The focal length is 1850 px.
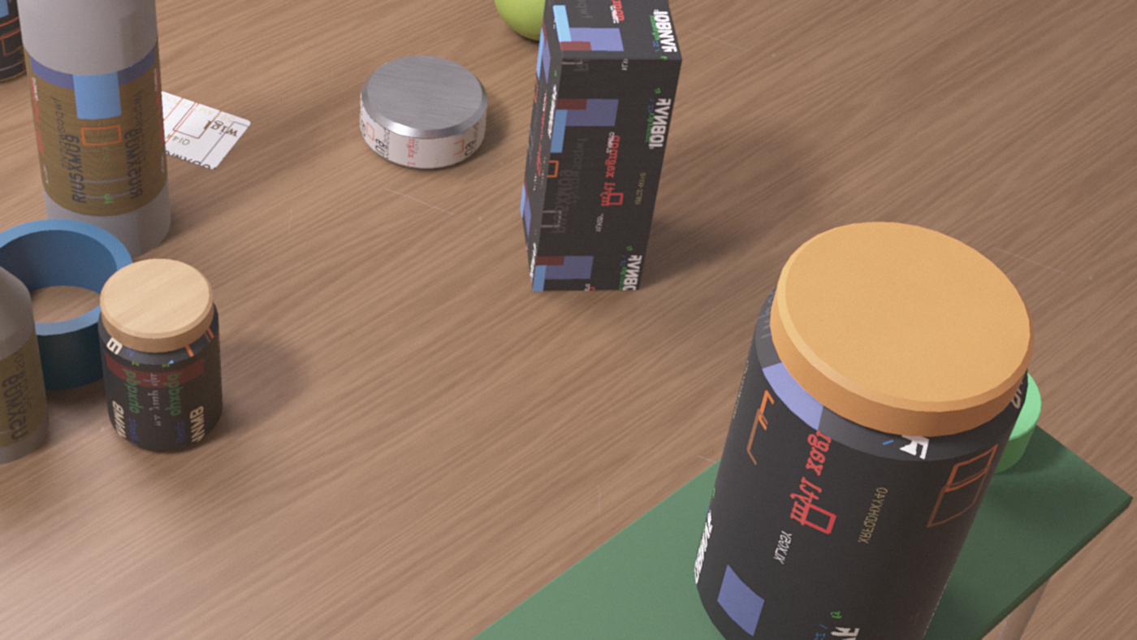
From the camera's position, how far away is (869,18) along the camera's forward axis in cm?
141.3

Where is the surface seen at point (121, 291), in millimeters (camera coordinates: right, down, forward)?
(-242, -15, 1005)

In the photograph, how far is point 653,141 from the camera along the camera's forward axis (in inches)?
43.05

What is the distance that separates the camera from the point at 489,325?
115.2cm

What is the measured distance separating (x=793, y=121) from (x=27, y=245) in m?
0.536

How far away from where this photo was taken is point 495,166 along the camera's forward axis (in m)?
1.253

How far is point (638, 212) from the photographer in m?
1.135

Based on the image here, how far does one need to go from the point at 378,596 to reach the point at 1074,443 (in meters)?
0.439

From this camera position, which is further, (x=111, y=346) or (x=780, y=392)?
(x=111, y=346)

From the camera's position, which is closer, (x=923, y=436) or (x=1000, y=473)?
(x=923, y=436)

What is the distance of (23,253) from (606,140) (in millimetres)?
354

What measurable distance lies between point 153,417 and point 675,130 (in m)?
0.448

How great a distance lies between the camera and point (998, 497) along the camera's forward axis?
0.690 meters

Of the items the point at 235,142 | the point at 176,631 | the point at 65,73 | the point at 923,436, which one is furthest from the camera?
the point at 235,142

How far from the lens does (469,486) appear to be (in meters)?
1.063

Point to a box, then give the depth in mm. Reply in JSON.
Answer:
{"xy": [598, 140], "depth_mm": 1088}

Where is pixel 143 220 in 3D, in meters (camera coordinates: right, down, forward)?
(-0.262, -0.061, 1.143)

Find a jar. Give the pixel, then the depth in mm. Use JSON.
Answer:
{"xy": [862, 436], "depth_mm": 533}

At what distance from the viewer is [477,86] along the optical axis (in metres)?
1.254
